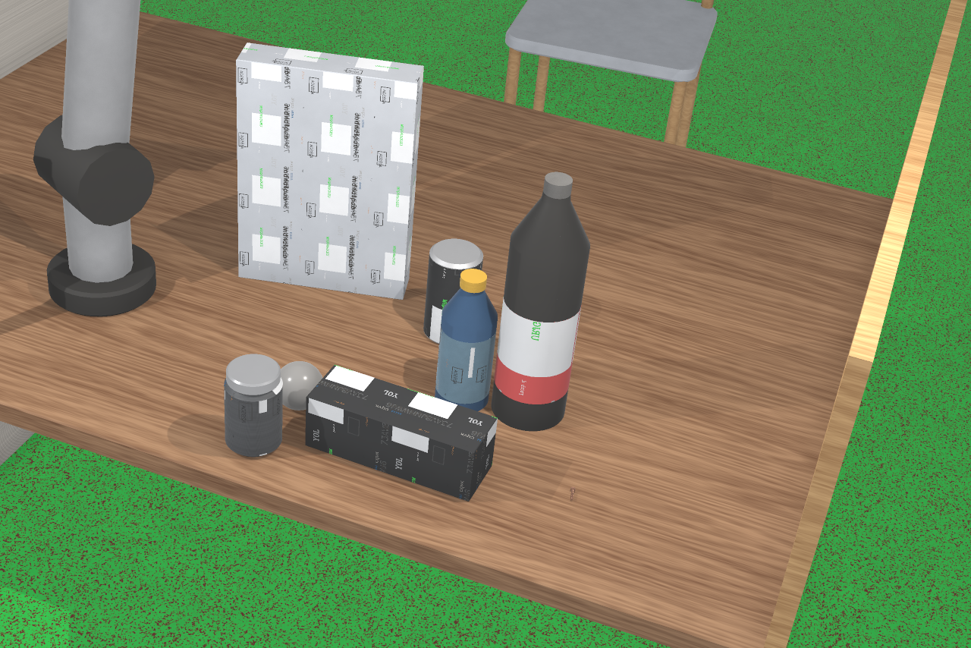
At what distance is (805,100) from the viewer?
4.148 metres

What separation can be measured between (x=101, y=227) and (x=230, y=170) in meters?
0.395

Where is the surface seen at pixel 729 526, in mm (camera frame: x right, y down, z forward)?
(266, 221, 1557)

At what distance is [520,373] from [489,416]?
0.259ft

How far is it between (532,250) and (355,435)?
0.281 m

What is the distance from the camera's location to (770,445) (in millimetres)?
1679

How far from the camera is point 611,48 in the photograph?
3194 mm

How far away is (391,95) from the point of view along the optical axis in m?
1.694

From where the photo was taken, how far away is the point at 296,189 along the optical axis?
70.15 inches

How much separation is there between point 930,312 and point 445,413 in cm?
201.8

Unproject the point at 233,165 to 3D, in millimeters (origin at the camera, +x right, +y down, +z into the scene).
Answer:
(-372, -233, 2106)

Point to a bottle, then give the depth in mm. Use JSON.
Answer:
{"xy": [541, 311], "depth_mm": 1564}

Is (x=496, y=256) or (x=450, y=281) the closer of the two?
(x=450, y=281)

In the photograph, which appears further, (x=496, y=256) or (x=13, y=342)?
(x=496, y=256)

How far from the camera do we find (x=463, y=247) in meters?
1.746

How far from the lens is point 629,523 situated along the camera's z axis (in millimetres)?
1547

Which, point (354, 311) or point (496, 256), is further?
point (496, 256)

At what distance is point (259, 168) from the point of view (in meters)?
1.771
